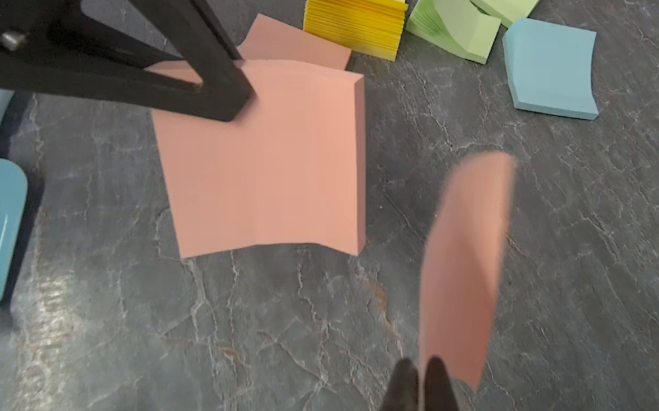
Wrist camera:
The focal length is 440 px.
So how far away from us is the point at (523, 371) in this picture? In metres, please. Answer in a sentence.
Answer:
Looking through the camera, the point at (523, 371) is about 0.276 meters away.
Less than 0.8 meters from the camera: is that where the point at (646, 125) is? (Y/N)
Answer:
Y
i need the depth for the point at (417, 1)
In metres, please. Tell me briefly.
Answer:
The camera depth at the point at (417, 1) is 0.377 meters.
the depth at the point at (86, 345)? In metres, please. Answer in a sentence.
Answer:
From the lens, the point at (86, 345) is about 0.271 meters away.
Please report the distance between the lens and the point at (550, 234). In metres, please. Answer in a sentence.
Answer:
From where the picture was taken, the point at (550, 234) is about 0.308 meters away.
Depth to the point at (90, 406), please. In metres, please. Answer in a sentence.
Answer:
The distance from the camera to the point at (90, 406) is 0.262 meters.
